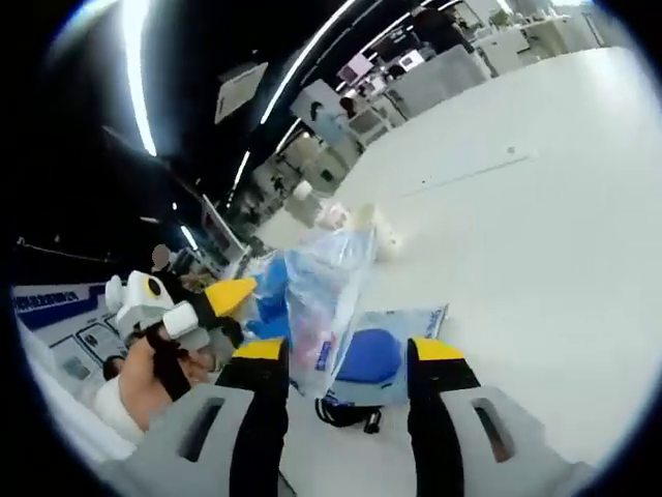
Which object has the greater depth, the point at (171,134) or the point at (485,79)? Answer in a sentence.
Comparing how far the point at (171,134) and the point at (485,79) are from the camera, the farther is the point at (171,134).

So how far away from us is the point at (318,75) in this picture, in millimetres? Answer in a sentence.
The point at (318,75) appears at a camera distance of 4334 millimetres.

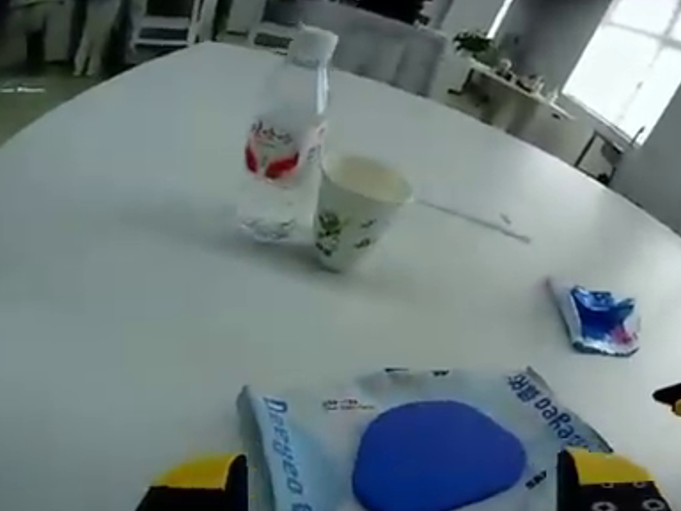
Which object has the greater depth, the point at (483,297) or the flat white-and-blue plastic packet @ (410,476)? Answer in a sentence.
Comparing how far the point at (483,297) and the flat white-and-blue plastic packet @ (410,476) are from the camera, the farther is the point at (483,297).

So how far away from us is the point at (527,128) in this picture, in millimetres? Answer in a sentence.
The point at (527,128) appears at a camera distance of 2907 millimetres.

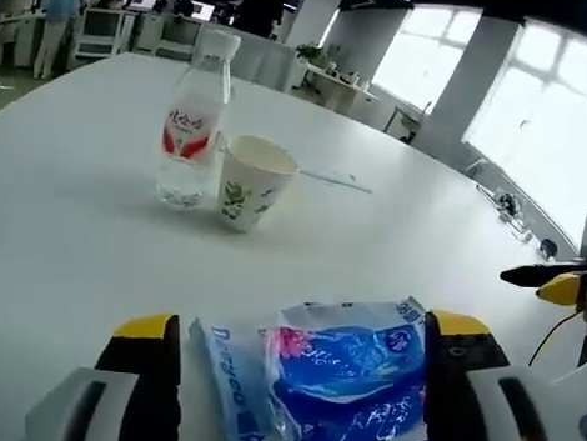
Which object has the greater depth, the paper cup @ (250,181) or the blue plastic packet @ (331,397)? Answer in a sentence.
Comparing how far the paper cup @ (250,181) and the blue plastic packet @ (331,397) are from the camera, the farther is the paper cup.

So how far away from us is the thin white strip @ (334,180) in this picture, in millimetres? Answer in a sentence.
The thin white strip @ (334,180) appears at a camera distance of 461 millimetres.

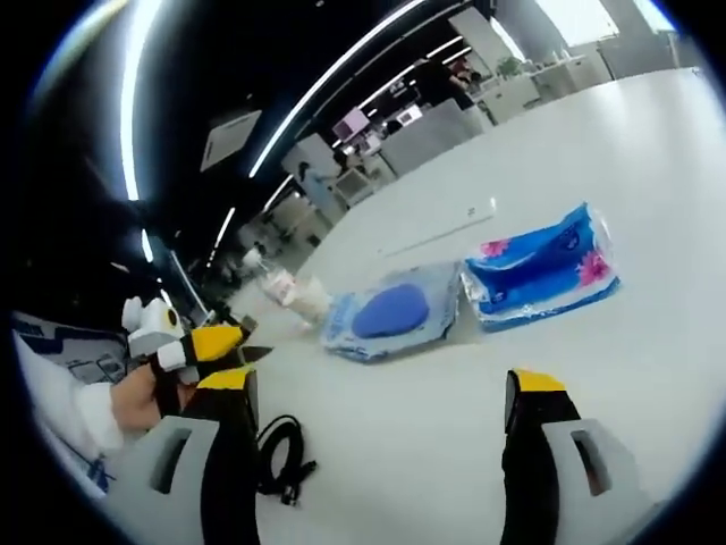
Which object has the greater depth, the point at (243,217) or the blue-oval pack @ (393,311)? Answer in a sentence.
Comparing how far the point at (243,217) and the blue-oval pack @ (393,311) are from the camera, the farther is the point at (243,217).

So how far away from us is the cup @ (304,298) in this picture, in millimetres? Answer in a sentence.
The cup @ (304,298) appears at a camera distance of 330 millimetres.

